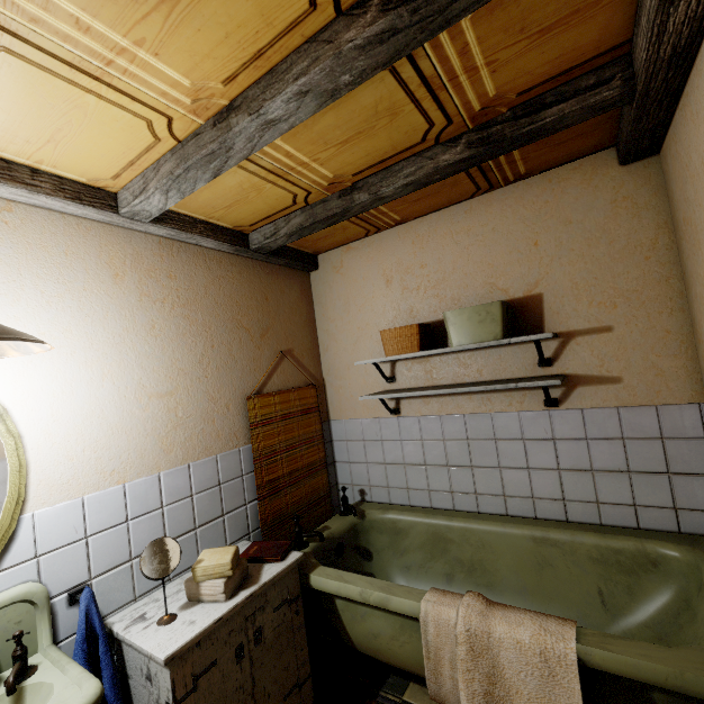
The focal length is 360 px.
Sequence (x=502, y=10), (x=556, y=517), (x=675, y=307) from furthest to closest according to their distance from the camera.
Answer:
1. (x=556, y=517)
2. (x=675, y=307)
3. (x=502, y=10)

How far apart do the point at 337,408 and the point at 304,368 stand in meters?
0.47

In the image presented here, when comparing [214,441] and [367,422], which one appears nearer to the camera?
[214,441]

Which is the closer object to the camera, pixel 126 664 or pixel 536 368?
pixel 126 664

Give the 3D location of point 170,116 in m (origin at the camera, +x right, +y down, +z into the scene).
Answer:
(-0.70, -0.90, 1.38)

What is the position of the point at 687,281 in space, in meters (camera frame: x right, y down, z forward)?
(1.70, -0.36, 1.81)

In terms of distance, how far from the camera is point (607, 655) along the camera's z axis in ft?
4.11

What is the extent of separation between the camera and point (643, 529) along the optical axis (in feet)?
6.57

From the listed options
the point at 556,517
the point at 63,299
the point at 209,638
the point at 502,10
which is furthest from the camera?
the point at 556,517

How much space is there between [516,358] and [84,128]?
2.47 metres

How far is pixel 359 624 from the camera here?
2.00 m

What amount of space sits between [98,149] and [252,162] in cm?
63

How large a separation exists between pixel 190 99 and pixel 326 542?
2.51 meters

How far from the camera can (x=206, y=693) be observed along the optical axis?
4.94 ft

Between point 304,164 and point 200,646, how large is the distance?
2.22m

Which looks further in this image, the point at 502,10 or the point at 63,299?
the point at 63,299

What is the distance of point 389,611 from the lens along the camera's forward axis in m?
1.87

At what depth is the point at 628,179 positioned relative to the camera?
199 centimetres

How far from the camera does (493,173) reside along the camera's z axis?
215cm

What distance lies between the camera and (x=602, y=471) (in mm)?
2099

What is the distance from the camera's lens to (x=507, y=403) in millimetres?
2370

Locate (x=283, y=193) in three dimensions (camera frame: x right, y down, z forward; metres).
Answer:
(-0.39, -0.91, 2.06)

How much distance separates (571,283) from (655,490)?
1232mm
